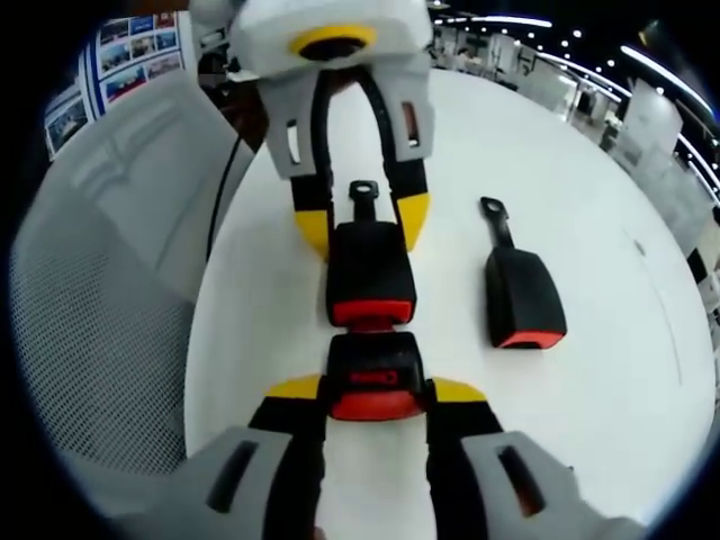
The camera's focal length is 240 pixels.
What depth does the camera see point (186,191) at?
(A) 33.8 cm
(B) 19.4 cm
B
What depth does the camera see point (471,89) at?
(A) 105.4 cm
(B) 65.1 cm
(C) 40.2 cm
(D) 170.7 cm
B
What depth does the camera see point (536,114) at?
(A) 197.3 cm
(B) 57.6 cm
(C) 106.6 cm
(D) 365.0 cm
B
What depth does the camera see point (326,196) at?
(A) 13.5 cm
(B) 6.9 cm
A
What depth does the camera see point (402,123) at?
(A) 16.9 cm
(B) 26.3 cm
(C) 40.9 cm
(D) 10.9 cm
D
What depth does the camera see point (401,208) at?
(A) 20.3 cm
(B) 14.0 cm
B
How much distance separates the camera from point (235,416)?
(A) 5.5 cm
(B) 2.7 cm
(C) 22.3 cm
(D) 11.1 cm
D
